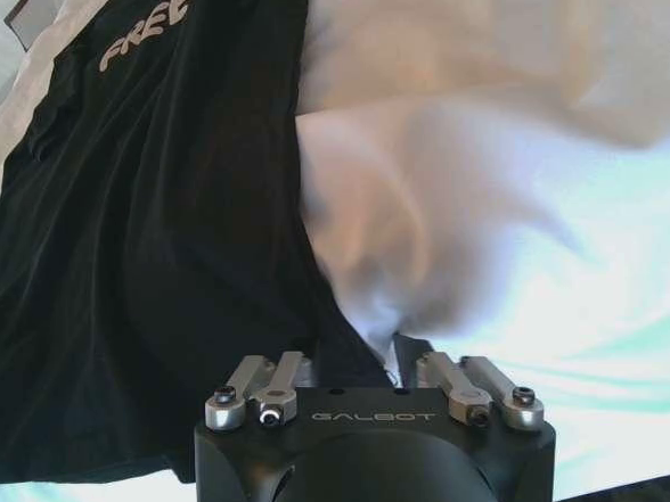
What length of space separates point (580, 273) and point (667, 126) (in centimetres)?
6.0

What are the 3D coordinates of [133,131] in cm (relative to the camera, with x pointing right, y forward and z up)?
(-14.8, 32.6, 8.8)

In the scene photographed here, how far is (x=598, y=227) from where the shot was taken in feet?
0.54

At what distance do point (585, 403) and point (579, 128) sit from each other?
0.444 ft

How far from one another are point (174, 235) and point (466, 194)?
147 millimetres

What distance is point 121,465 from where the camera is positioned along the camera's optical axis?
0.717ft

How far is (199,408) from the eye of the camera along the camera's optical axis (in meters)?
0.21

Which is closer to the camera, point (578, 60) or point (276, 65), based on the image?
point (578, 60)

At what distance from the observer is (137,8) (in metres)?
0.55

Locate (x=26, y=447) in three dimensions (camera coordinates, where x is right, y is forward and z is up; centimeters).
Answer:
(-17.6, 25.4, -11.3)

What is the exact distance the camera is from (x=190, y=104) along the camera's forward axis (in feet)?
0.93

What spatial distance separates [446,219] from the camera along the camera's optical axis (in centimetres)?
17.7

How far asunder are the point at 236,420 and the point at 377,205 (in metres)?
0.10

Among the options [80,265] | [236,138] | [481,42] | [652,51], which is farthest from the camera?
[80,265]

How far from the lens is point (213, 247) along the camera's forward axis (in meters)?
0.22

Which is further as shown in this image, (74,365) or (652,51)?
(74,365)

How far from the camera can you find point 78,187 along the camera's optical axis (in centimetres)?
36.4

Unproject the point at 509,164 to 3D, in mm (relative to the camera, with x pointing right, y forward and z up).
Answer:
(66, 166, 33)

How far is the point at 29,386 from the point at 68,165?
0.748 ft

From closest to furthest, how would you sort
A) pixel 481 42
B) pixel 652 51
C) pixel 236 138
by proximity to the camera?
1. pixel 652 51
2. pixel 481 42
3. pixel 236 138

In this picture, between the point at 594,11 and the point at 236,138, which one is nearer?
the point at 594,11

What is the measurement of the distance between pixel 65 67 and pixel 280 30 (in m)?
0.43

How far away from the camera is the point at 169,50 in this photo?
42.5cm
